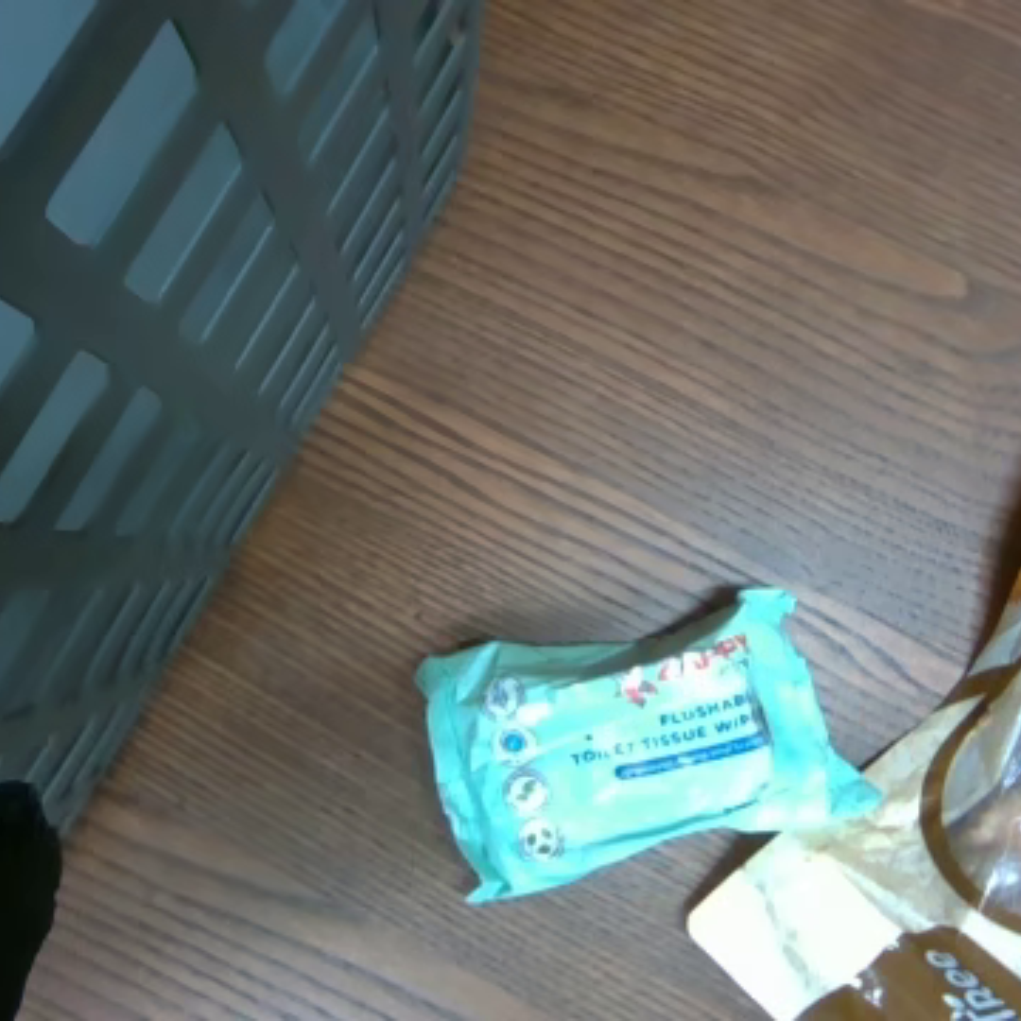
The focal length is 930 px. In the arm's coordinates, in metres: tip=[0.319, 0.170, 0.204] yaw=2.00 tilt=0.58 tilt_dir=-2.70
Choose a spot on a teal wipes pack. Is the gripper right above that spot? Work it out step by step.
Teal wipes pack: at (611, 747)
Spot straight below the gripper: (505, 703)
Error right in the picture ≈ 0.031 m
Error up in the picture ≈ -0.013 m
Picture right, in the arm's axes = (cos(yaw), sin(yaw)) = (cos(2.00), sin(2.00)) = (-0.416, 0.909)
Picture up, in the arm's axes = (-sin(yaw), cos(yaw)) = (-0.909, -0.416)
Move = error right × picture right + error up × picture up = 0.031 × (-0.416, 0.909) + (-0.013) × (-0.909, -0.416) = (-0.001, 0.034) m
Target = tip + move = (0.319, 0.170) + (-0.001, 0.034) = (0.318, 0.204) m
Length of the move = √((-0.001)² + 0.034²) = 0.034 m
Lined up (within 0.02 m)? 0.034 ≥ 0.02, so no
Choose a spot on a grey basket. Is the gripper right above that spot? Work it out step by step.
Grey basket: at (12, 231)
Spot straight below the gripper: (505, 703)
Error right in the picture ≈ -0.061 m
Error up in the picture ≈ 0.070 m
Picture right, in the arm's axes = (cos(yaw), sin(yaw)) = (cos(2.00), sin(2.00)) = (-0.416, 0.909)
Picture up, in the arm's axes = (-sin(yaw), cos(yaw)) = (-0.909, -0.416)
Move = error right × picture right + error up × picture up = -0.061 × (-0.416, 0.909) + 0.070 × (-0.909, -0.416) = (-0.038, -0.085) m
Target = tip + move = (0.319, 0.170) + (-0.038, -0.085) = (0.281, 0.085) m
Length of the move = √((-0.038)² + (-0.085)²) = 0.093 m
Lined up (within 0.02 m)? 0.093 ≥ 0.02, so no
